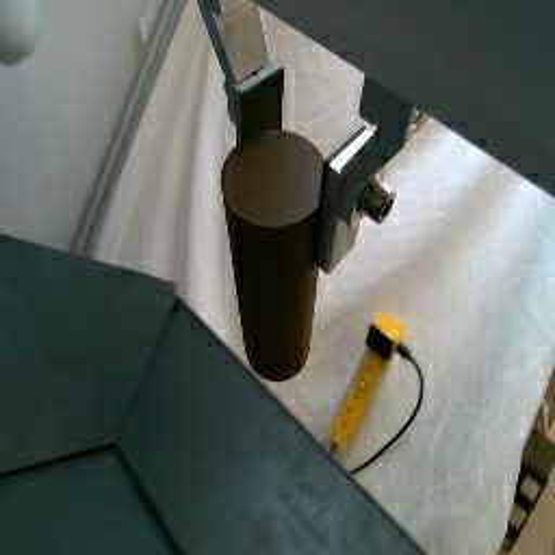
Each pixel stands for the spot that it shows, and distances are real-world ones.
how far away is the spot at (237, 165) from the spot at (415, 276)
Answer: around 49.9 cm
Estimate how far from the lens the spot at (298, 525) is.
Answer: around 43.8 cm
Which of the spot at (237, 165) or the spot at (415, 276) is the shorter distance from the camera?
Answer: the spot at (237, 165)
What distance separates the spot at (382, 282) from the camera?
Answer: around 57.9 cm
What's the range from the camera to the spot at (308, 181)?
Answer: around 13.0 cm
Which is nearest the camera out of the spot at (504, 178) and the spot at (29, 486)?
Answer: the spot at (29, 486)
